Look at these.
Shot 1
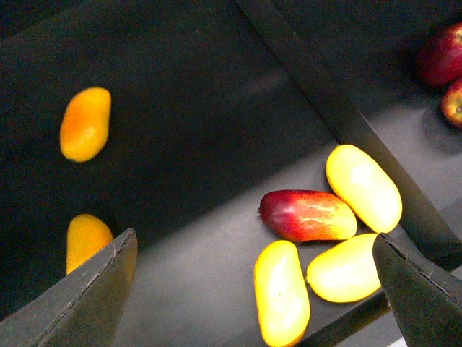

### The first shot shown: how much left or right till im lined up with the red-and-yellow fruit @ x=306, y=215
My estimate is 77 millimeters to the right.

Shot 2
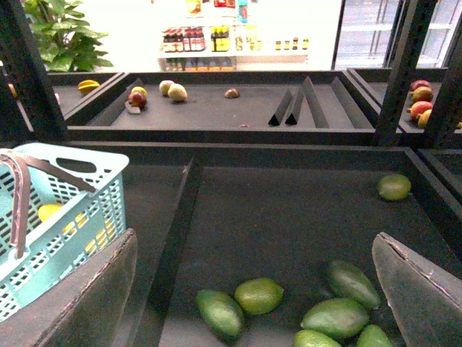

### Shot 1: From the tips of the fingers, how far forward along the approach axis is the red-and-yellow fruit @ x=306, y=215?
Estimated 183 millimeters.

